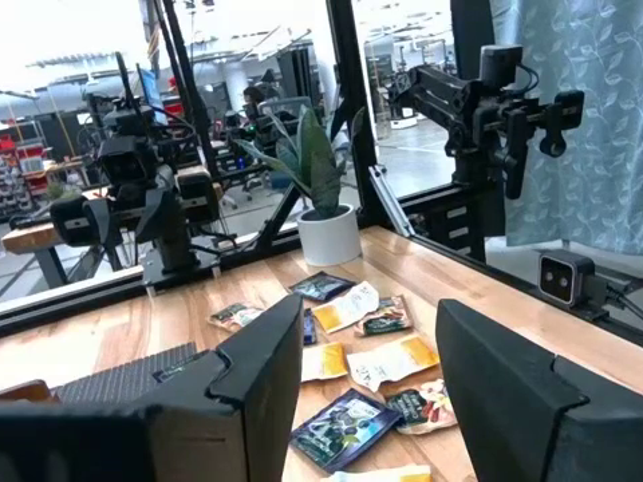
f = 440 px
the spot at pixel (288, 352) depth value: 3.3 inches
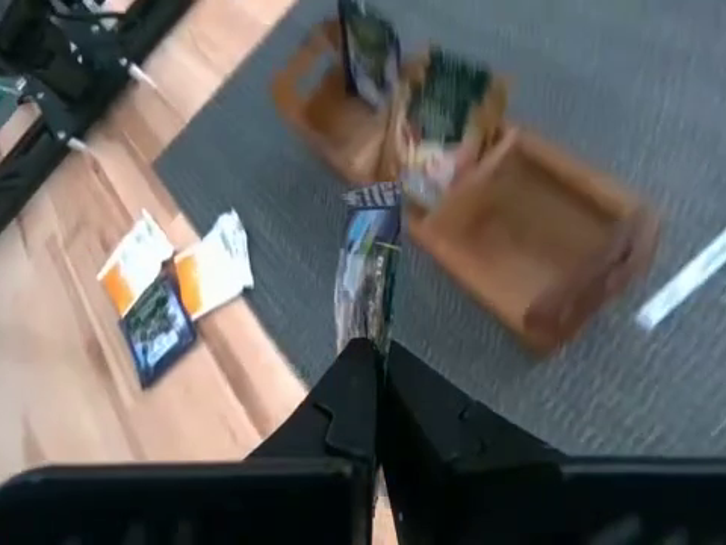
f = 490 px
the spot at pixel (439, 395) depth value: 3.0 inches
